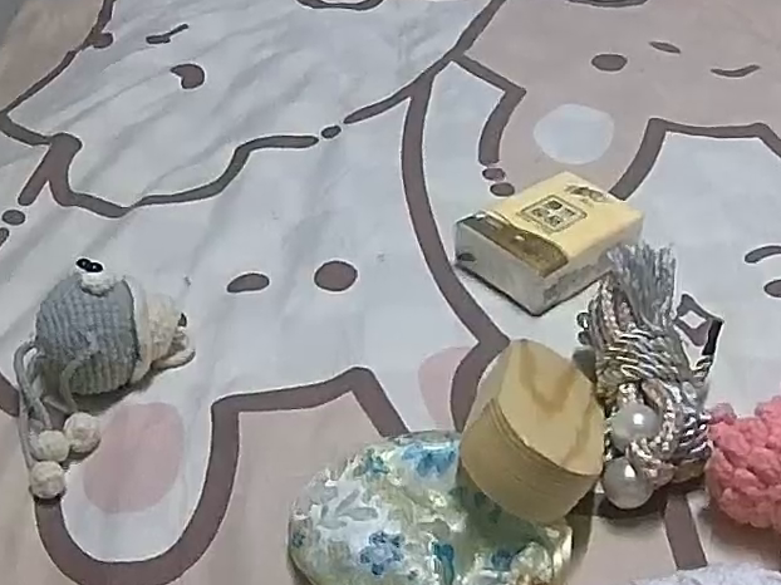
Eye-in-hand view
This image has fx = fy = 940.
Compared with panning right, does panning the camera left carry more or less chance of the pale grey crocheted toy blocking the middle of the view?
more
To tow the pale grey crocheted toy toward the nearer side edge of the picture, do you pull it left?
yes
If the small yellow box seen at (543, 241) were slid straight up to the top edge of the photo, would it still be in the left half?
no
